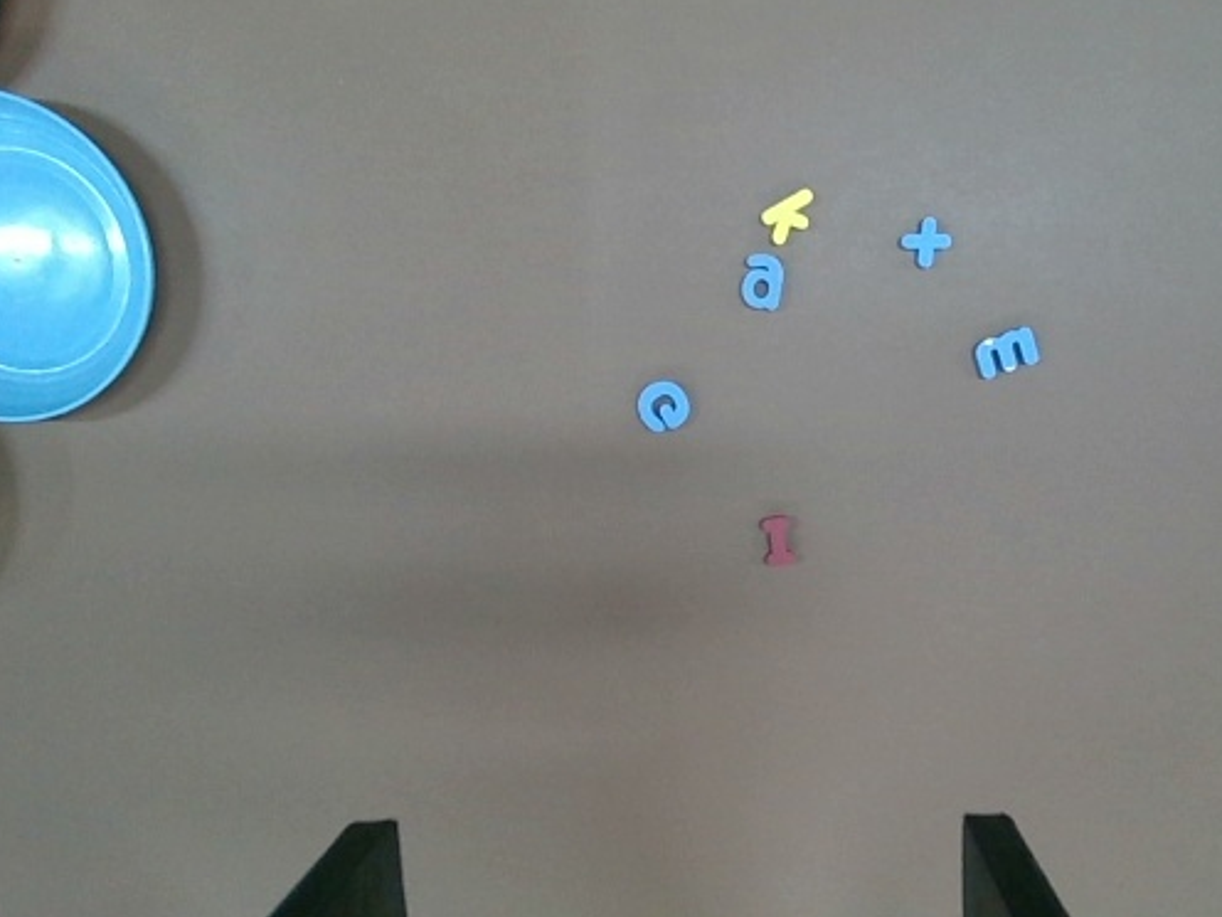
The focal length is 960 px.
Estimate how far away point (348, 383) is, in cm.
61.1
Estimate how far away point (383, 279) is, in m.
0.598
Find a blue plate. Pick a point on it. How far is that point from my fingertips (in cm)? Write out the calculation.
Where the fingertips would meet: pixel (681, 834), depth ≈ 16.4 cm
Blue plate: pixel (52, 250), depth ≈ 59.5 cm
Ahead = object depth − fingertip depth = 59.5 − 16.4 = 43.1 cm
Right of the fingertips ≈ -42.5 cm
Down from the fingertips ≈ -20.9 cm
Distance = √(ahead² + right² + down²) = √(43.1² + (-42.5)² + (-20.9)²) = 64.0 cm
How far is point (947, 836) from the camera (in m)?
0.661
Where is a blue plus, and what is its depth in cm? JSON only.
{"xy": [927, 242], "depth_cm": 58.3}
